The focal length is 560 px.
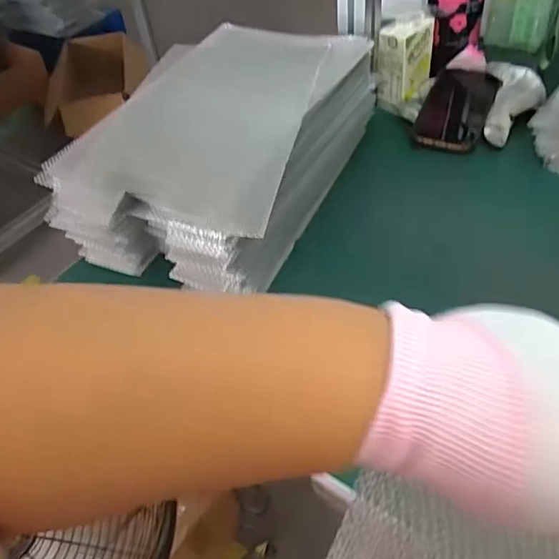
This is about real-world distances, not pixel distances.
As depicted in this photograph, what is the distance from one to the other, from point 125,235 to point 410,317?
1.406ft

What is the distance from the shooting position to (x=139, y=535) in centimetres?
79.2

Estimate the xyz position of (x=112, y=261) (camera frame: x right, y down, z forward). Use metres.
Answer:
(-0.178, -0.019, 0.597)

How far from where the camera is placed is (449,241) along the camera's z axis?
598 millimetres

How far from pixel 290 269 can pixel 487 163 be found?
28.0 cm

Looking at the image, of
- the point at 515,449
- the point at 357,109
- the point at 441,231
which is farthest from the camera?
the point at 357,109

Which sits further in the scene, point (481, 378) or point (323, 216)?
point (323, 216)

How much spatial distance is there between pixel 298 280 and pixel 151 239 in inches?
6.48

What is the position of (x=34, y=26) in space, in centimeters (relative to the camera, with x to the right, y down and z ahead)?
(-103.8, -107.1, 237.9)

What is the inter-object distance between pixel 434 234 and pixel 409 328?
0.425 m

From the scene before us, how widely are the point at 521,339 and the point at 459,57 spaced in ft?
2.163

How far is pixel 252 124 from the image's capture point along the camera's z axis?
59.5 centimetres

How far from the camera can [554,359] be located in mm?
205

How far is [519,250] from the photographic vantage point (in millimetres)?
577

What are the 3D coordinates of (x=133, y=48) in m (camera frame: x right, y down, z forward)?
(-0.617, -0.976, 2.370)

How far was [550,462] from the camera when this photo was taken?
18.9 centimetres

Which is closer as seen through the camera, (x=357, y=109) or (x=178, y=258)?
(x=178, y=258)

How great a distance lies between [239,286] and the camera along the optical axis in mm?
528

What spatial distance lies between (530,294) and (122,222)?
1.353ft

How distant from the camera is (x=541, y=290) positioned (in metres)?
0.551

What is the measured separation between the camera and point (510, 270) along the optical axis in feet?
1.867

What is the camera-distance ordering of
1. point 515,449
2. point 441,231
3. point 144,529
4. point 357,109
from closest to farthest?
point 515,449 < point 441,231 < point 357,109 < point 144,529

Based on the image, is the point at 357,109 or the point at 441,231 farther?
the point at 357,109
